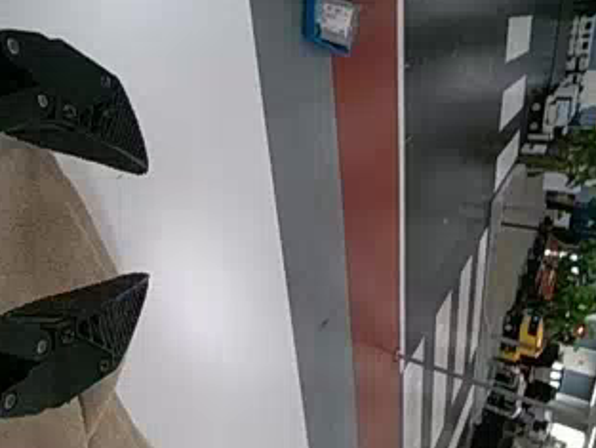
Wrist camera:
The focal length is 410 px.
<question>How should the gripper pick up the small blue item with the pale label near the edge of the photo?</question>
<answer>Close the fingers gently on its opposite sides and lift it slowly, so it isn't crushed or dropped.</answer>
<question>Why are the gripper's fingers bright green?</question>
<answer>They aren't green; they're black.</answer>
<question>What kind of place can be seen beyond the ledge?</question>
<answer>It overlooks a city street with crosswalk markings, vehicles and trees.</answer>
<question>the spot at pixel (549,149) further from lens than the point @ (21,216)</question>
<answer>yes</answer>
